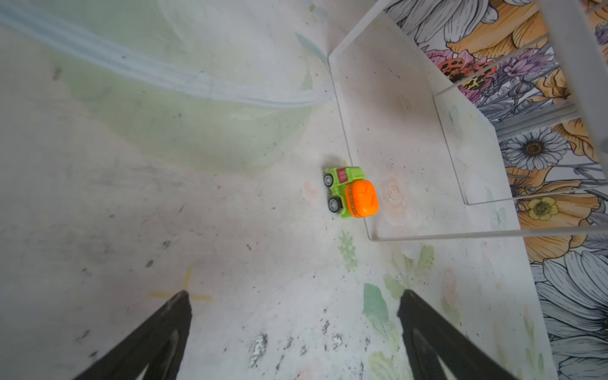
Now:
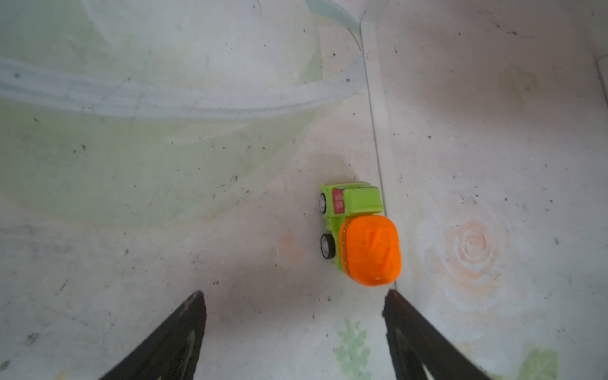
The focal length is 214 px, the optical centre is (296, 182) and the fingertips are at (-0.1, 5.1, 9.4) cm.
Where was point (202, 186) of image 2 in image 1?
[257, 147]
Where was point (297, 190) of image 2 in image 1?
[309, 154]
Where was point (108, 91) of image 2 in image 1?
[189, 78]
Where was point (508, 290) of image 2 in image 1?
[410, 214]
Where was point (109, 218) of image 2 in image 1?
[204, 164]
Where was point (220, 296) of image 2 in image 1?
[277, 216]
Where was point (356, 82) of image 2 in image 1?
[330, 93]
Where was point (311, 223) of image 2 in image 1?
[318, 174]
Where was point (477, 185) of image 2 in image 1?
[391, 158]
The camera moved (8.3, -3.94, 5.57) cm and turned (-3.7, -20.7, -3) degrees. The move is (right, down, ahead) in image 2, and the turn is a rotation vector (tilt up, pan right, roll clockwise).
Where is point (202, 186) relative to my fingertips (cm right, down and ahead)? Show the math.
Match in image 1: (257, 147)
Lens distortion: small
With the camera's turn undone = (257, 147) rotated by (3.7, 20.7, 3) degrees = (337, 132)
Parallax in x = 337 - 202 = 135 px
Pixels from centre = 337 - 296 = 41 px
Depth = (focal length * move right - pixels from centre * move ahead) / parallax = (214 * 8.3 - 41 * 5.57) / 135 = (1776.2 - 228.37) / 135 = 1547.83 / 135 = 11.5 cm
Right of the camera = (x - centre x) * depth / focal length = (202 - 296) * 11.5 / 214 = -5.1 cm
Down from the camera = (y - centre y) * depth / focal length = (186 - 182) * 11.5 / 214 = 0.2 cm
From the fingertips = (right, down, depth) - fingertips = (-5.1, 0.2, 11.5) - (-0.1, 5.1, 9.4) = (-5.0, -4.9, 2.1) cm
Between the fingers? no
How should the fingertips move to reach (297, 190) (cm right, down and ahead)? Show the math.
Match in image 1: (309, 154)
Lens distortion: small
With the camera's turn undone = (309, 154) rotated by (3.7, 20.7, 3) degrees = (395, 139)
Parallax in x = 395 - 297 = 98 px
Pixels from centre = 395 - 296 = 99 px
Depth = (focal length * move right - pixels from centre * move ahead) / parallax = (214 * 8.3 - 99 * 5.57) / 98 = (1776.2 - 551.43) / 98 = 1224.77 / 98 = 12.5 cm
Right of the camera = (x - centre x) * depth / focal length = (297 - 296) * 12.5 / 214 = 0.1 cm
Down from the camera = (y - centre y) * depth / focal length = (190 - 182) * 12.5 / 214 = 0.5 cm
From the fingertips = (right, down, depth) - fingertips = (0.1, 0.5, 12.5) - (-0.1, 5.1, 9.4) = (0.2, -4.6, 3.1) cm
Between the fingers? no
